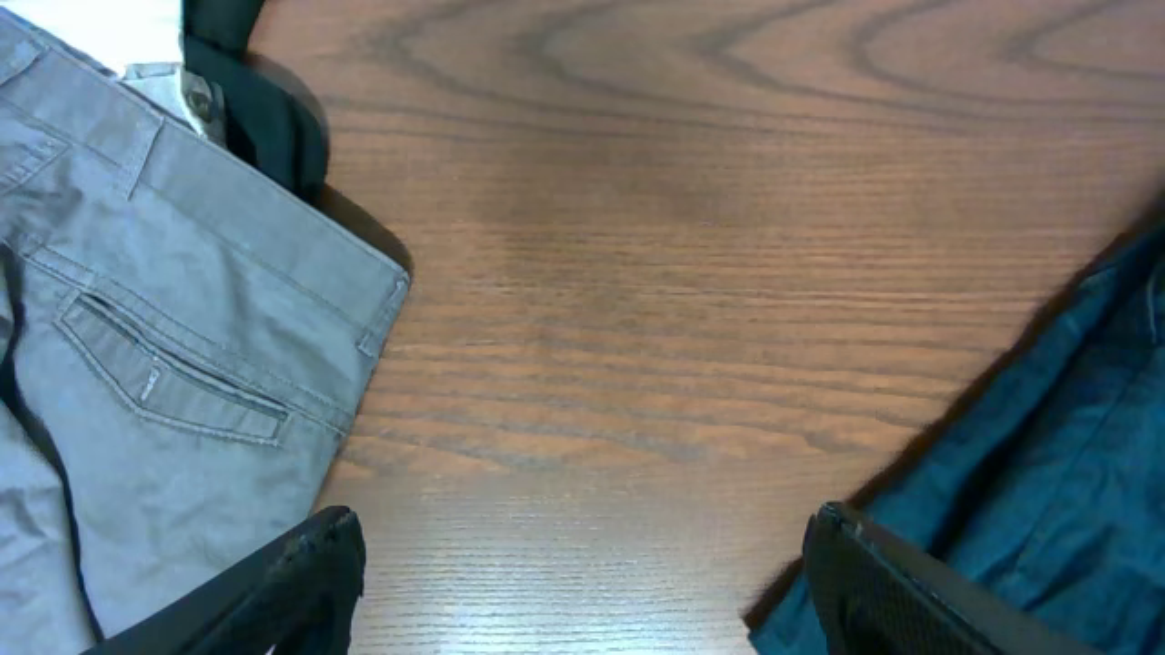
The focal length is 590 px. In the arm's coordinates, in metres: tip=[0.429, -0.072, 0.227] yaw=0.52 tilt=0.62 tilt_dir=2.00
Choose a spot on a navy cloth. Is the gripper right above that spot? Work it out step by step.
Navy cloth: at (1029, 499)
Going straight down, the gripper lands at: (555, 458)
Offset right in the picture: about 0.262 m
Offset up in the picture: about -0.020 m
Picture right, in the arm's axes = (cos(yaw), sin(yaw)) = (cos(0.52), sin(0.52)) = (0.868, 0.497)
Picture up, in the arm's axes = (-sin(yaw), cos(yaw)) = (-0.497, 0.868)
Move = offset right * picture right + offset up * picture up = 0.262 * (0.868, 0.497) + (-0.020) * (-0.497, 0.868) = (0.237, 0.113) m
New position = tip + move = (0.429, -0.072) + (0.237, 0.113) = (0.666, 0.041) m
Distance to move = sqrt(0.237^2 + 0.113^2) = 0.263 m
Lined up (within 0.02 m)? 0.263 >= 0.02, so no
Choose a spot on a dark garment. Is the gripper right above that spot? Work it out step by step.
Dark garment: at (277, 142)
Going straight down, the gripper lands at: (555, 458)
Offset right in the picture: about -0.152 m
Offset up in the picture: about 0.163 m
Picture right, in the arm's axes = (cos(yaw), sin(yaw)) = (cos(0.52), sin(0.52)) = (0.868, 0.497)
Picture up, in the arm's axes = (-sin(yaw), cos(yaw)) = (-0.497, 0.868)
Move = offset right * picture right + offset up * picture up = -0.152 * (0.868, 0.497) + 0.163 * (-0.497, 0.868) = (-0.213, 0.066) m
New position = tip + move = (0.429, -0.072) + (-0.213, 0.066) = (0.216, -0.006) m
Distance to move = sqrt((-0.213)^2 + 0.066^2) = 0.223 m
Lined up (within 0.02 m)? 0.223 >= 0.02, so no
